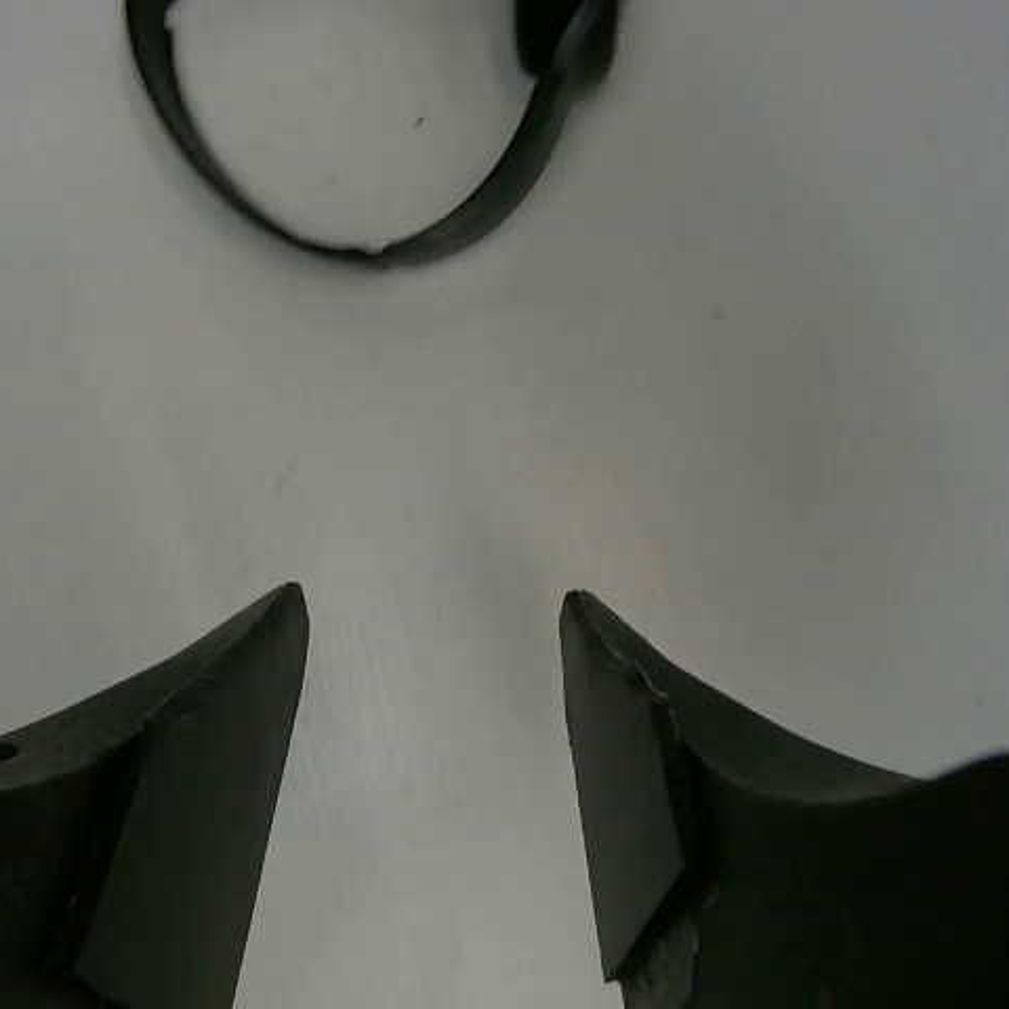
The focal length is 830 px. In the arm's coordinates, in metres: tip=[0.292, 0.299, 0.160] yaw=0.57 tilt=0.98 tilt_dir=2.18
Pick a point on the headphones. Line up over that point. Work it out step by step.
Headphones: pixel (562, 36)
Going straight down, the gripper lands at: (469, 600)
Offset right in the image ≈ 0.029 m
Offset up in the image ≈ 0.177 m
Image right, in the arm's axes = (cos(yaw), sin(yaw)) = (cos(0.57), sin(0.57)) = (0.842, 0.540)
Image up, in the arm's axes = (-sin(yaw), cos(yaw)) = (-0.540, 0.842)
Move = offset right × image right + offset up × image up = 0.029 × (0.842, 0.540) + 0.177 × (-0.540, 0.842) = (-0.071, 0.165) m
Target = tip + move = (0.292, 0.299) + (-0.071, 0.165) = (0.221, 0.464) m
Distance to move = √((-0.071)² + 0.165²) = 0.180 m
Lined up before moving (within 0.02 m)? 0.180 ≥ 0.02, so no
